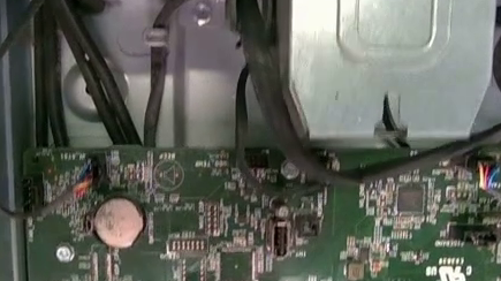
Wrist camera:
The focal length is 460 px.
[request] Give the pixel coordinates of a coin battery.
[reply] <119, 220>
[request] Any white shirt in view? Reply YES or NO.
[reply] NO.
